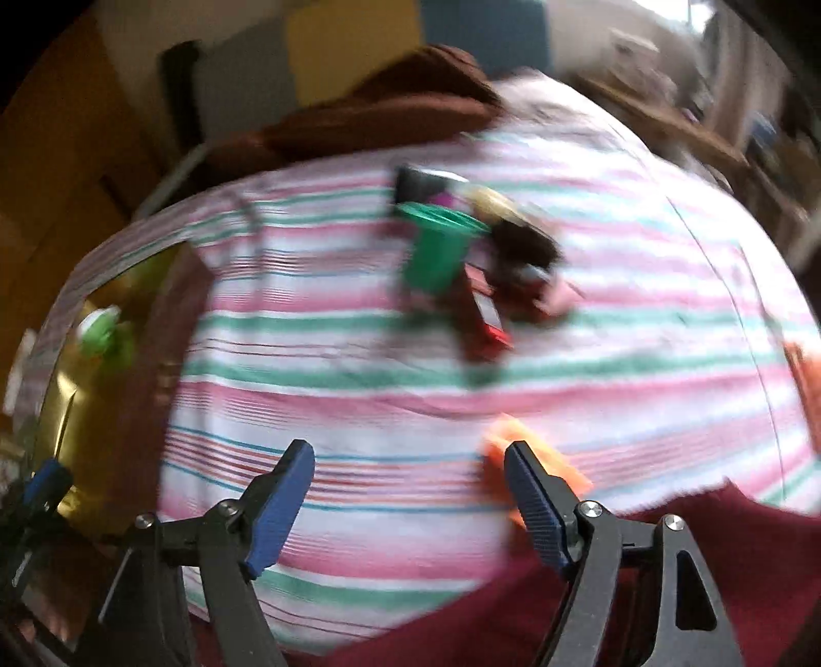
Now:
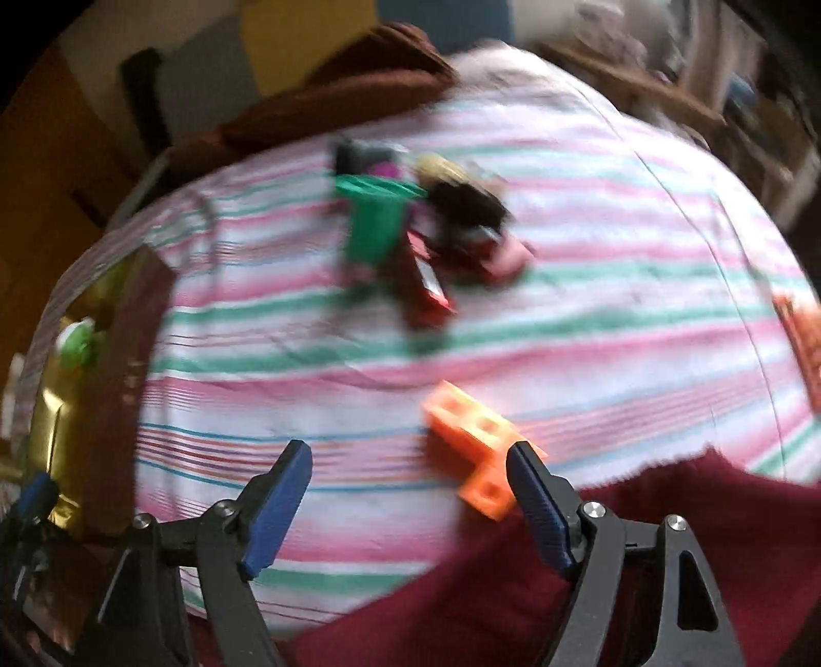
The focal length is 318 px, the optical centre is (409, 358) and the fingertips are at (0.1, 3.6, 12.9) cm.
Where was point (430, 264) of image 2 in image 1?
[491, 299]
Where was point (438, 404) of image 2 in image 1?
[495, 433]
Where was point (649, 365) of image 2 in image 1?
[676, 405]
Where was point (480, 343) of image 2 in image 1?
[531, 378]
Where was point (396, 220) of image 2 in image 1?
[457, 252]
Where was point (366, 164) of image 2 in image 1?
[425, 192]
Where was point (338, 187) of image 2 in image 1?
[404, 212]
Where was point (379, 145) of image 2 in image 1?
[437, 173]
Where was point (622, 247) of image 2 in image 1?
[656, 294]
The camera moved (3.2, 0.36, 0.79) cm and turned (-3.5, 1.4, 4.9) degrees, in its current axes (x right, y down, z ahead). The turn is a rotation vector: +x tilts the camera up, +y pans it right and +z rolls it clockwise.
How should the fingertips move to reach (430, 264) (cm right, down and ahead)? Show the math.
Match in image 1: (491, 299)
Lens distortion: small
Corrected for the turn = (491, 299) rotated by (3.5, -1.4, -4.9) degrees = (478, 273)
Parallax in x = 478 - 430 = 48 px
Pixels from centre = 478 - 409 = 69 px
Depth = (focal length · move right - pixels from centre · move ahead) / parallax = (318 · 3.2 - 69 · 0.79) / 48 = (1017.6 - 54.51) / 48 = 963.09 / 48 = 20.1 cm
Right of the camera ≈ 1.4 cm
Down from the camera ≈ -6.1 cm
From the fingertips = (right, down, depth) - fingertips = (1.4, -6.1, 20.1) - (0.1, 3.6, 12.9) = (1.3, -9.7, 7.2) cm
Is that point where the fingertips would close? no
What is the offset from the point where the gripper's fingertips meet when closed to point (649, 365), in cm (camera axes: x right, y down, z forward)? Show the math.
Match in image 1: (676, 405)
Lens distortion: too large to triangulate
Depth by eye ≈ 16.5 cm
Right of the camera ≈ 15.8 cm
Down from the camera ≈ 0.4 cm
From the fingertips = (right, down, depth) - fingertips = (15.8, 0.4, 16.5) - (0.1, 3.6, 12.9) = (15.7, -3.2, 3.6) cm
Is that point where the fingertips would close? no
